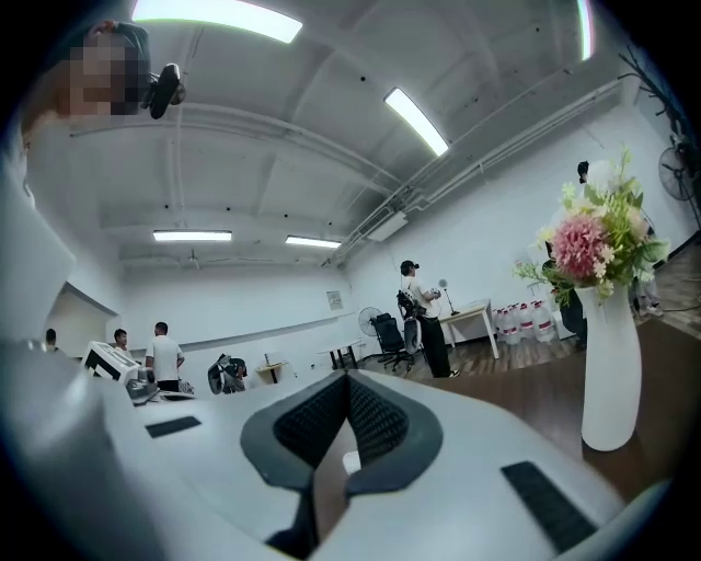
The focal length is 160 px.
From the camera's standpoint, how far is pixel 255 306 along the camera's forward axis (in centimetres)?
327.6

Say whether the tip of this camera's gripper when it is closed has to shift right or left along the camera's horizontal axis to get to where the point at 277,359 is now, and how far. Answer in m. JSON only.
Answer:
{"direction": "left", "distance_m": 1.378}

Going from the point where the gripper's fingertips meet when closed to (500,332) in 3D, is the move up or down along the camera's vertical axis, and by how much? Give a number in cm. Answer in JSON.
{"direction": "down", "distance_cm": 65.9}

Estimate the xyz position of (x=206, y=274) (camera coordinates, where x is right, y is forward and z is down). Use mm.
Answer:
(-2977, 2801, -247)

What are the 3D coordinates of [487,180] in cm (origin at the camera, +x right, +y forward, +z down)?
(243.8, 212.3, -187.8)

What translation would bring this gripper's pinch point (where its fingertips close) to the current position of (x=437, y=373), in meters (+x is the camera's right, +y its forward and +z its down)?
(1.081, 1.655, 1.013)

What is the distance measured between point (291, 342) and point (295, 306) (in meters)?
0.848

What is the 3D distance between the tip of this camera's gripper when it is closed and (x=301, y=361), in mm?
3930

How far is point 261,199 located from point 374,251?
2883 mm

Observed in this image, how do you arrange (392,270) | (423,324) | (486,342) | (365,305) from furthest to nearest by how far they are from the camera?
(365,305), (392,270), (486,342), (423,324)

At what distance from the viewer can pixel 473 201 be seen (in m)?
2.384

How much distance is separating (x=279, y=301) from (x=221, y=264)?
5.059 ft

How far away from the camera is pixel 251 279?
337.4cm

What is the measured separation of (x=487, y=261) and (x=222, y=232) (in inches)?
166.36

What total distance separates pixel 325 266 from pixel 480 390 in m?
4.640

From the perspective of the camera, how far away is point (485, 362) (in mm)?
1703

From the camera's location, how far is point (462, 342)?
270.3 cm

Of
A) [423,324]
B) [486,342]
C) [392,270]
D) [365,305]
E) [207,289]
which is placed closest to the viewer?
[423,324]

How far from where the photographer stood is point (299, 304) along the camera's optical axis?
392.4cm

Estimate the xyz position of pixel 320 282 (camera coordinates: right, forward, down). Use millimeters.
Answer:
(-814, 4491, -112)

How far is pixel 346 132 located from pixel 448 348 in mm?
4023

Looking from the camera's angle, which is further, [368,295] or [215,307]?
[368,295]

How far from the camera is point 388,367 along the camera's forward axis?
10.227ft

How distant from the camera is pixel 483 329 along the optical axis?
2.411m

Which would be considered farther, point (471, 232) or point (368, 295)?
point (368, 295)

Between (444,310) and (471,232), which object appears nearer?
(471,232)

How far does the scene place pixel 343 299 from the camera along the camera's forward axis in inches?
188.09
